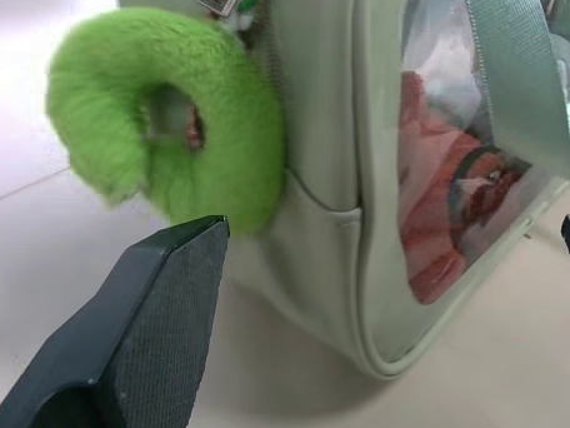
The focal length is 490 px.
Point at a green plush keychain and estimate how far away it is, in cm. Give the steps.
Pixel: (163, 109)
Opposite edges: (47, 94), (283, 137)
Size in the image = sqrt((283 - 47)**2 + (137 - 94)**2) = 240 px
Real size ~ 5.7 cm
Distance = focal length * real size / size in the image = 490 * 5.7 / 240 = 11.6 cm
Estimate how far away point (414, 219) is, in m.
0.15
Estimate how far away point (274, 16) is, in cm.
11.1
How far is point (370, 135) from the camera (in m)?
0.11
